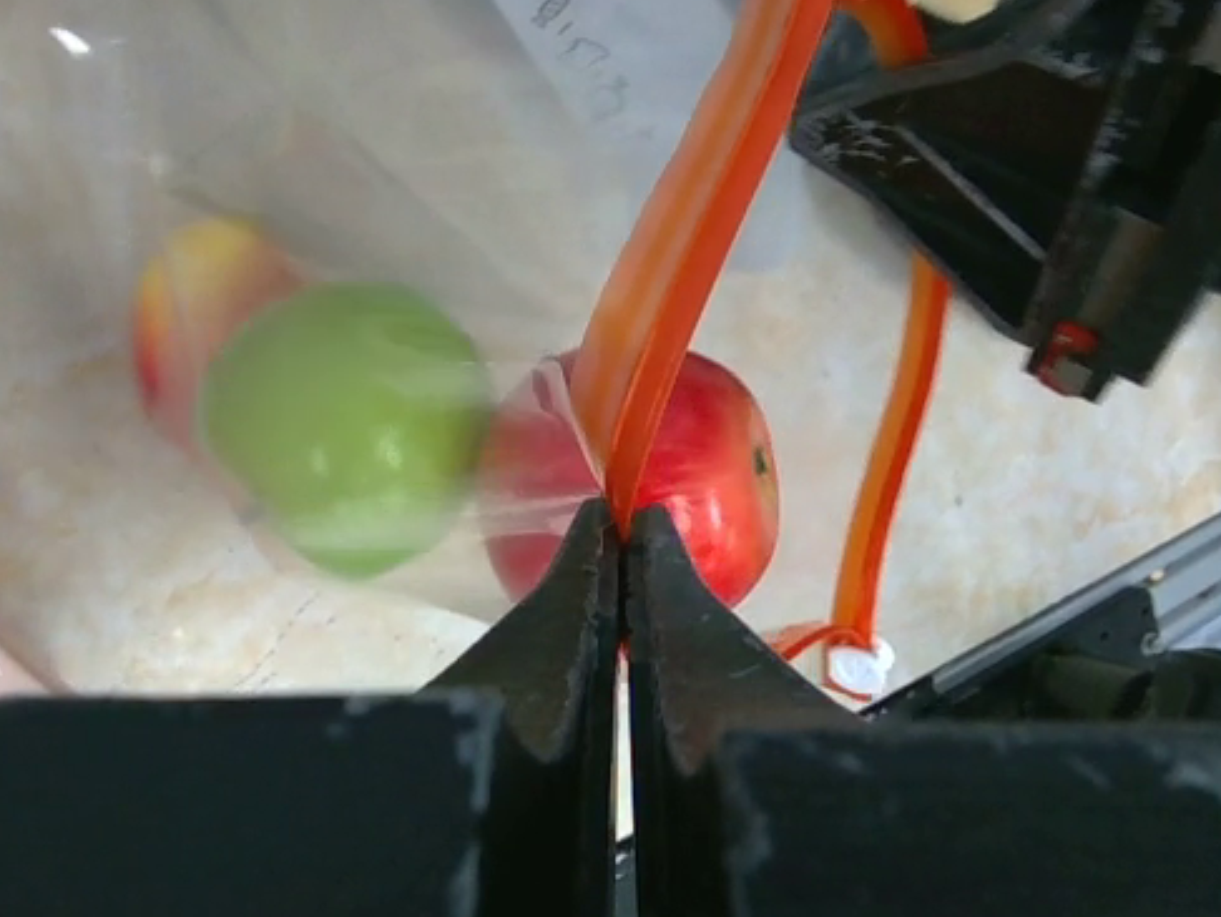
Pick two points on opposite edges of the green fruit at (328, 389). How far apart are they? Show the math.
True span ≈ 7.6 cm
Edge pixels: (256, 317), (453, 514)
Apparent span = √((453 - 256)² + (514 - 317)²) = 279 px
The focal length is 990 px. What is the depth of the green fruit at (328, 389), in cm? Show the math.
Distance from the camera = focal length × true span / apparent span = 990 × 7.6 / 279 = 27.0 cm
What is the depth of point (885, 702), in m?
0.528
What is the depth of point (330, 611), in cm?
39.6
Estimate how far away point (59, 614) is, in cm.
35.2
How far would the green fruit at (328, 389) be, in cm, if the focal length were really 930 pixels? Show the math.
Distance from the camera = focal length × true span / apparent span = 930 × 7.6 / 279 = 25.3 cm
